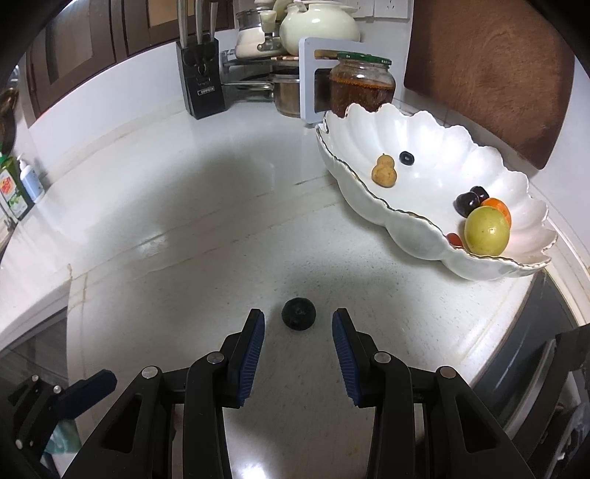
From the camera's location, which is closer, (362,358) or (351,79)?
(362,358)

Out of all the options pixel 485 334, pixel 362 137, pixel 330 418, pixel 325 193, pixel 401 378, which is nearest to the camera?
pixel 401 378

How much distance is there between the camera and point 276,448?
97 mm

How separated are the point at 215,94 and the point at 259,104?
0.12 meters

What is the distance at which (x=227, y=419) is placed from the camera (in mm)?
107

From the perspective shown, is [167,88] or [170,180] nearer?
[170,180]

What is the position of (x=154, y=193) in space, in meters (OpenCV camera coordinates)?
(-0.192, -0.081, 0.253)

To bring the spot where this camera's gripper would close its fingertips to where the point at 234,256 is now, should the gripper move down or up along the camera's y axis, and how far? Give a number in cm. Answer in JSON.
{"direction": "up", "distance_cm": 3.4}

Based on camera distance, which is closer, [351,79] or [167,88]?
[351,79]

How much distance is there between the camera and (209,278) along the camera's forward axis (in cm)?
17.2

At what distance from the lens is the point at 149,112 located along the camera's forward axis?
48.2 centimetres

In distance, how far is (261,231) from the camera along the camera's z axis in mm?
202

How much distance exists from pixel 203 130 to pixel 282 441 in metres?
0.50

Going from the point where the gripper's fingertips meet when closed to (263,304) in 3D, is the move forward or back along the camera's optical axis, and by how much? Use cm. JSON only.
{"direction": "forward", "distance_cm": 2.9}

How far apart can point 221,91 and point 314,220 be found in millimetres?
467

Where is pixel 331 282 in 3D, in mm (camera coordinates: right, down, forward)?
(25, 22, 169)

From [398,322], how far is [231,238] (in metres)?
0.16

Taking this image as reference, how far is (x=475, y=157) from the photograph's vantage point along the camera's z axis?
232mm

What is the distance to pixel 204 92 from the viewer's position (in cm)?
40.4

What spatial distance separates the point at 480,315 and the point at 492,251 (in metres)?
0.06

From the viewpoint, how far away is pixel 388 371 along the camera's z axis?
6.8cm

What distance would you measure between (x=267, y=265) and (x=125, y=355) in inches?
5.56

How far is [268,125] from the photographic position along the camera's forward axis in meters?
0.38

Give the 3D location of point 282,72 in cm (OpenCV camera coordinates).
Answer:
(-2.9, -33.8, 32.4)

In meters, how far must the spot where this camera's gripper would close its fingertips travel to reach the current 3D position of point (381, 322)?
0.06

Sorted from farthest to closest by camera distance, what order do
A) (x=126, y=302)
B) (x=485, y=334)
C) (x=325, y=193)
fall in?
(x=325, y=193) → (x=126, y=302) → (x=485, y=334)

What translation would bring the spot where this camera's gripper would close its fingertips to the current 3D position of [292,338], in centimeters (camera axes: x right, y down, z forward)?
(-0.5, 2.0, 1.3)
